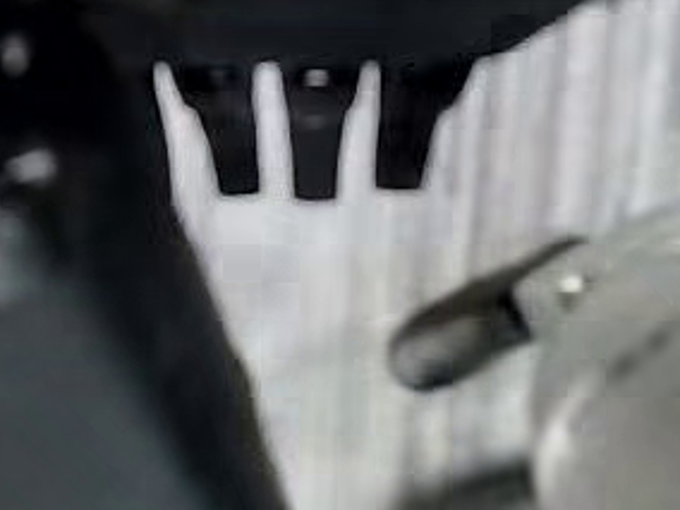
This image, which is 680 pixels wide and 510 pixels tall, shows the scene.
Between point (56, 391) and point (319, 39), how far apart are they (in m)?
0.040

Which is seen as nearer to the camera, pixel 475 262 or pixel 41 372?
pixel 41 372

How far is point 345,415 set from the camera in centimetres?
63.3

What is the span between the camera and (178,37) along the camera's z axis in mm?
66

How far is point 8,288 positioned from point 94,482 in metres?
0.018

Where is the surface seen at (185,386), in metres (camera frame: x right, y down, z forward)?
(-0.012, 0.011, 0.057)

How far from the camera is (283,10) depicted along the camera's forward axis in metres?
0.063

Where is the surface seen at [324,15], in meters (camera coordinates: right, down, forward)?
(-0.001, -0.022, 0.065)

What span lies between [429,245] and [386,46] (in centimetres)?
55.3

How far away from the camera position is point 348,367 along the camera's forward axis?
628 mm

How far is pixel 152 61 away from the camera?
0.236 feet

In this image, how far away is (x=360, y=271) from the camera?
620 millimetres

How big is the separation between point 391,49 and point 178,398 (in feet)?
0.134

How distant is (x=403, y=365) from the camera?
1.673 ft

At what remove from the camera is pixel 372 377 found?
0.627m

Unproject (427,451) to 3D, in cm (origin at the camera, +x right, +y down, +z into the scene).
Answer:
(7.4, 16.9, 63.4)

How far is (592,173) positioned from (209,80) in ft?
1.852

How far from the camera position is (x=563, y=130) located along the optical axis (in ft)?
2.048

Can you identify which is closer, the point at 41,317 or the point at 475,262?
the point at 41,317
